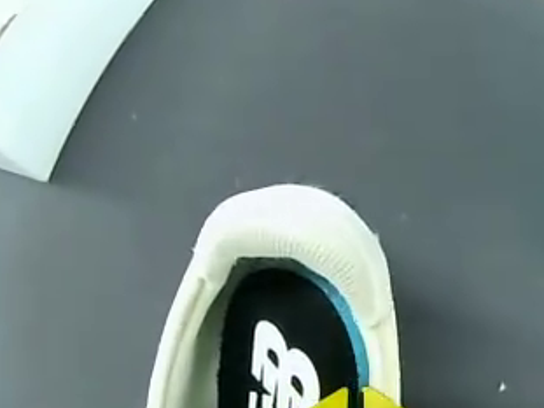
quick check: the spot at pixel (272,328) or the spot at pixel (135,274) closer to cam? The spot at pixel (272,328).
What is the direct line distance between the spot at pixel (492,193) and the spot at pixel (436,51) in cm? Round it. ~11 cm.
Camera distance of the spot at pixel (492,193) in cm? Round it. ~19 cm.
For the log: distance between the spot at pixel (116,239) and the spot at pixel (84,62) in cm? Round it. ~13 cm.
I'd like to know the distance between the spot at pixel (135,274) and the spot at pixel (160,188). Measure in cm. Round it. ~5 cm.
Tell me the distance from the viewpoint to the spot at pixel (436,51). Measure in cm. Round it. ~23 cm.
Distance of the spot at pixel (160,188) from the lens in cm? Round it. ~21 cm.
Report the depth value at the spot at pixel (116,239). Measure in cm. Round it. ~21 cm.
